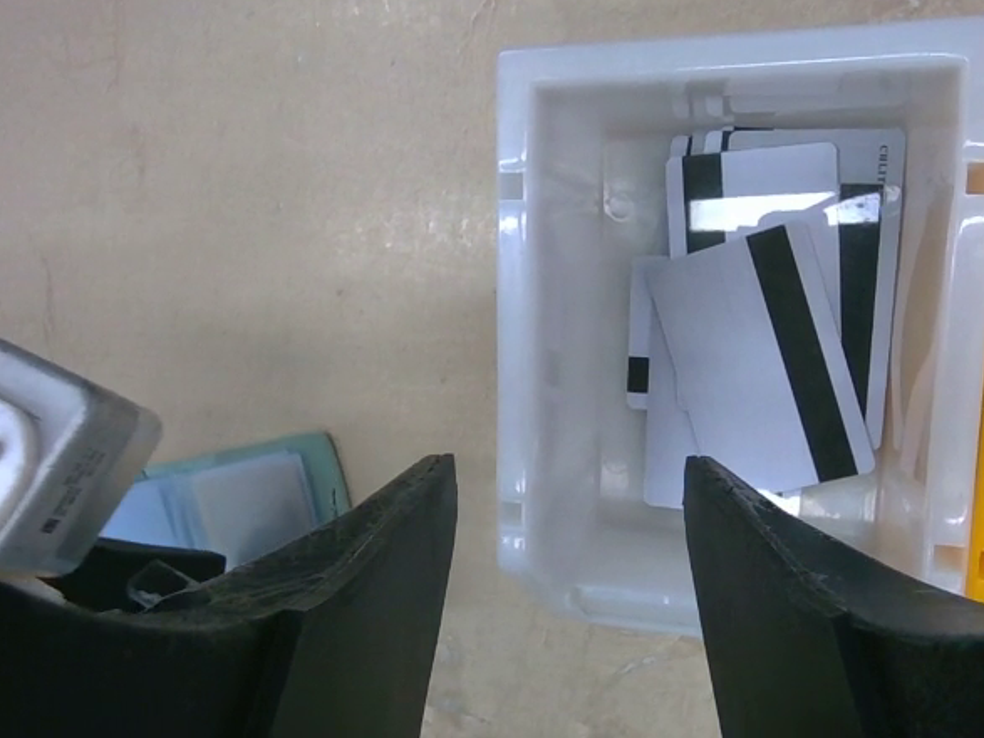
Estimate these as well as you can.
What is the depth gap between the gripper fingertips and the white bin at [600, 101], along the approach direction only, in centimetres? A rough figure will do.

10 centimetres.

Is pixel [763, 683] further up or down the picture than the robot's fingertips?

Down.

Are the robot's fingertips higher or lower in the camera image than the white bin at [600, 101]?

Lower.

